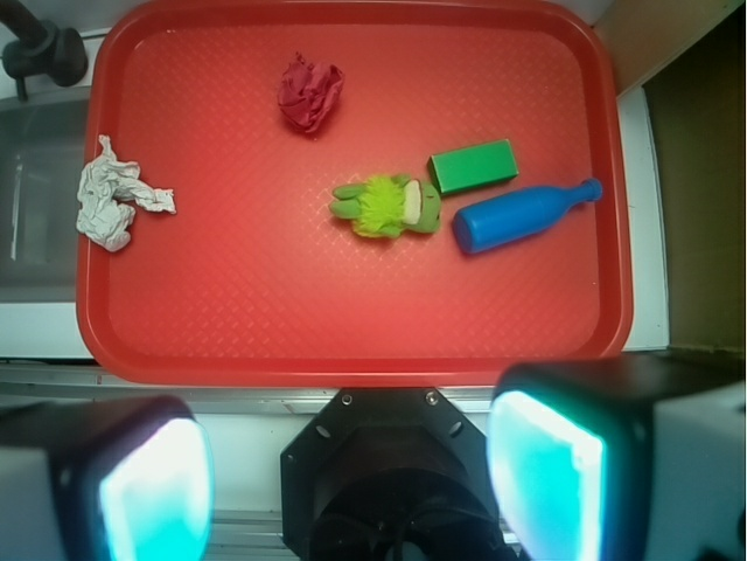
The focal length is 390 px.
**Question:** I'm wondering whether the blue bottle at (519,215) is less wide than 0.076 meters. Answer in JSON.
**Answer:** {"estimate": true}

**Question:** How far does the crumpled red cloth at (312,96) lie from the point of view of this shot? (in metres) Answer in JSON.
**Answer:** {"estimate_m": 0.250}

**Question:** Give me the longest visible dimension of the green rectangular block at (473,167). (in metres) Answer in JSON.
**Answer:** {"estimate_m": 0.064}

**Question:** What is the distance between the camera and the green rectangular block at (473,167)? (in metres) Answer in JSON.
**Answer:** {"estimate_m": 0.273}

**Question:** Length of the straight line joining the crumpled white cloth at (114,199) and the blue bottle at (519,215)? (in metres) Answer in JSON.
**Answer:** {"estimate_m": 0.284}

